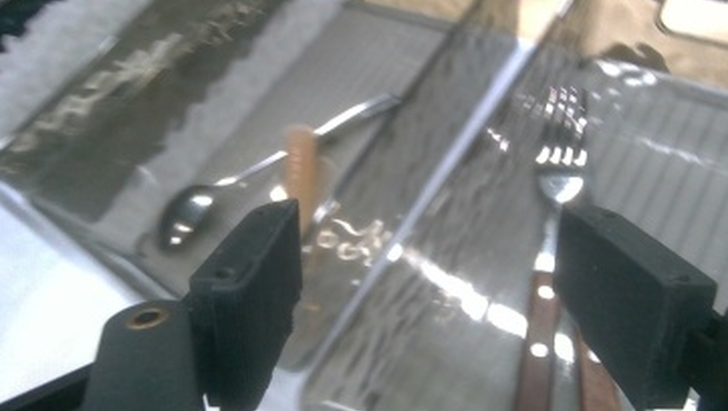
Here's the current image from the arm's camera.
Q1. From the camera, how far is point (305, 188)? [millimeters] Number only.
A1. 259

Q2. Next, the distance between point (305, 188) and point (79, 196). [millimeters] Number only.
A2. 160

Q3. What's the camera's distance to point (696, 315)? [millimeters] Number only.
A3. 64

